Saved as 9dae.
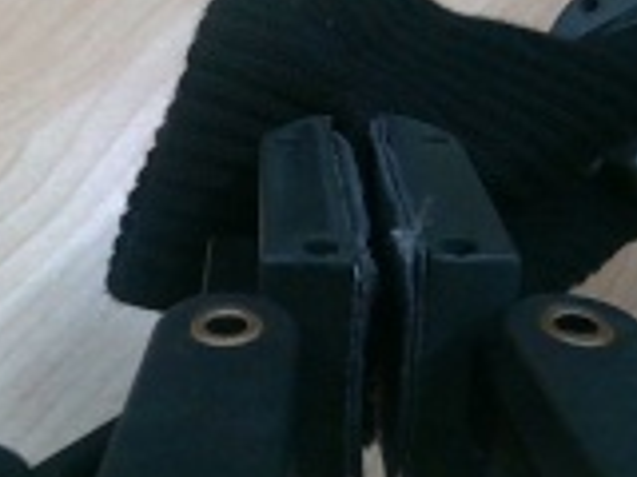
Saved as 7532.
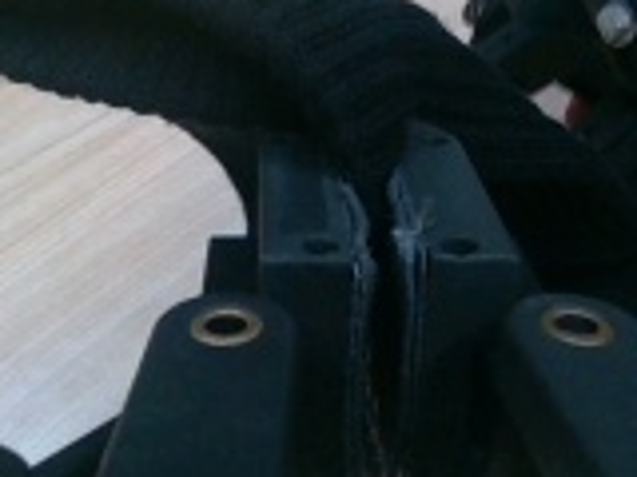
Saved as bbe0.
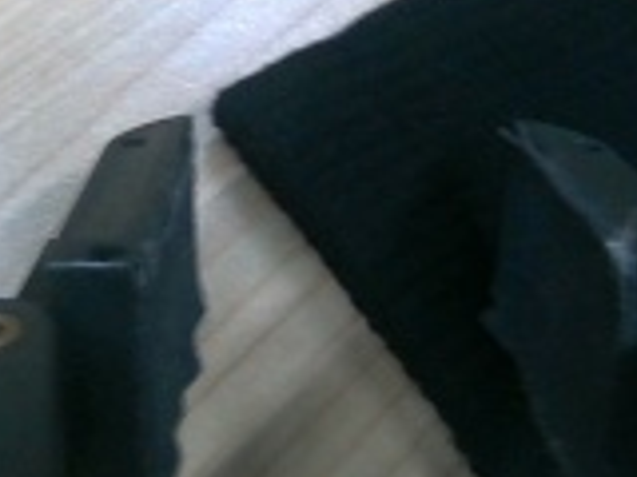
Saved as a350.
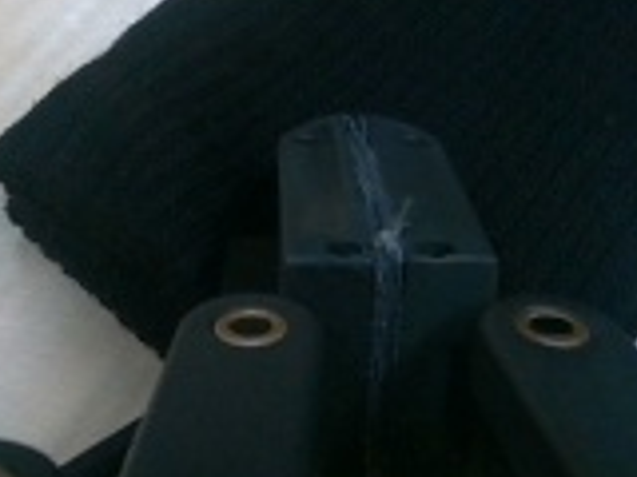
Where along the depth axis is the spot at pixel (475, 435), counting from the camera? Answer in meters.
0.078 meters
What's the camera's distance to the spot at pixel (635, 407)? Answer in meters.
0.066 meters
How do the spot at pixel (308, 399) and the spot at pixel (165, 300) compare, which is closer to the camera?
the spot at pixel (308, 399)
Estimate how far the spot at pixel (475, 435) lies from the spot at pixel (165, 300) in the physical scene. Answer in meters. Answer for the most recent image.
0.036 meters
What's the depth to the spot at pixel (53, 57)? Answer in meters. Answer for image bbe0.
0.116 meters
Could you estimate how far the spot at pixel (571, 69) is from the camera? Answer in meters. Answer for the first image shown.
0.130 meters
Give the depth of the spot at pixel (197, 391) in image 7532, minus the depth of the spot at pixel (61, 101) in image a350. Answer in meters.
-0.033 meters
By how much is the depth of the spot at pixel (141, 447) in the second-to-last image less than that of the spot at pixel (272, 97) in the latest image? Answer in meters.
0.035 meters
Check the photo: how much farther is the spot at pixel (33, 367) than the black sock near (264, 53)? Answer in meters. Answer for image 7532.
0.151 meters
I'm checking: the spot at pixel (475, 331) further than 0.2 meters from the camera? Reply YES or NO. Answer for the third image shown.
NO
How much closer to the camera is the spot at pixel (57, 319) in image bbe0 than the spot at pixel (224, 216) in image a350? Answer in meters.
0.027 meters
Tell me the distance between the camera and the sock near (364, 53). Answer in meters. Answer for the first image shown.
0.116 meters
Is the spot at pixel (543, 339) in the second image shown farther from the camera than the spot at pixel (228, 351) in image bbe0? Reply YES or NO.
NO
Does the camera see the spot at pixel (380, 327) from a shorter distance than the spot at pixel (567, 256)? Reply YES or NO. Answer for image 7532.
YES
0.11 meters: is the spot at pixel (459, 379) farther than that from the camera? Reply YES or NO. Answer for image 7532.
NO
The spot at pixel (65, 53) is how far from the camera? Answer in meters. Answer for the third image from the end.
0.129 meters
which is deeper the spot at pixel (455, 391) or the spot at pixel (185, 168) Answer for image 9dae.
the spot at pixel (185, 168)
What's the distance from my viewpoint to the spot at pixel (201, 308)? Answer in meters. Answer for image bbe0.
0.107 meters
